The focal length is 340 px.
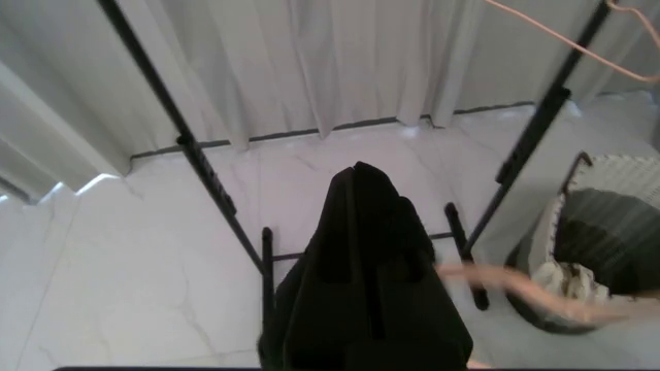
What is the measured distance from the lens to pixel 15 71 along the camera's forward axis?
1.073 m

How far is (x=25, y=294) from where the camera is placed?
4.083ft

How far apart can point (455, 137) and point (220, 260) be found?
116.1 cm

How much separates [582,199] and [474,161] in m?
0.497

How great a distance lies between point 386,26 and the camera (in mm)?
1268

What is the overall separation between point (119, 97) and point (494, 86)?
1.618 m

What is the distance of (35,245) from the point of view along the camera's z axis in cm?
135.7

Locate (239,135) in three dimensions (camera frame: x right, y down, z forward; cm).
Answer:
(-39.4, -23.4, 150.6)

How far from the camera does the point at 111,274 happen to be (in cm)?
126.9

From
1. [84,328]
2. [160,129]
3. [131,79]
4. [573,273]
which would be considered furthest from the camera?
[160,129]

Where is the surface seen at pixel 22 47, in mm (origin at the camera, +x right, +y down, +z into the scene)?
(-997, -458, 1089)

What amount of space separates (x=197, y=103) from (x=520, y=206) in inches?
54.79

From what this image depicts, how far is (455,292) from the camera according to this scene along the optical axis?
1.147 m

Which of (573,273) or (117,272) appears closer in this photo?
(573,273)

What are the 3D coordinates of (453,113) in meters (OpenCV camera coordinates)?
(0.611, -0.361, 1.634)

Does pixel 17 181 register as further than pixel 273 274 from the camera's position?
Yes

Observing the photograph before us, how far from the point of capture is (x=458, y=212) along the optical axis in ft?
4.385

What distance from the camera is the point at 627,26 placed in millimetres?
1295

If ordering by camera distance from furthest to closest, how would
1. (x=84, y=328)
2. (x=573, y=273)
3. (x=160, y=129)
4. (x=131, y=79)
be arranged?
(x=160, y=129)
(x=131, y=79)
(x=84, y=328)
(x=573, y=273)

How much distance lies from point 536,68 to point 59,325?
214.4 centimetres

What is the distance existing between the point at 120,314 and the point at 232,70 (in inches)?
39.26

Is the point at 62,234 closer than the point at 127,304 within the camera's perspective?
No

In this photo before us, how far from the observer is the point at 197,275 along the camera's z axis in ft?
4.104
